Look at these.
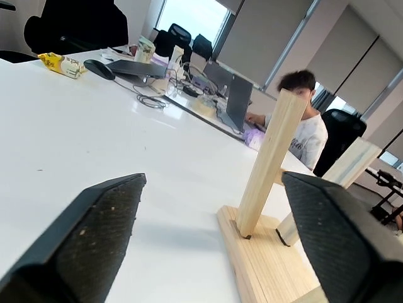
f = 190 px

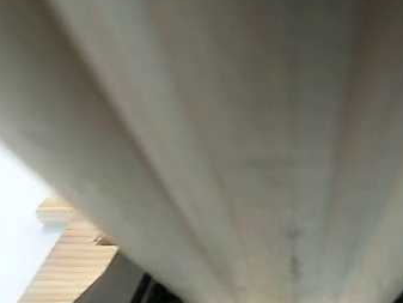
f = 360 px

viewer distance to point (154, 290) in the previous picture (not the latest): 0.195 metres
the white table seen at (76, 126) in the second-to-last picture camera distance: 0.359 metres
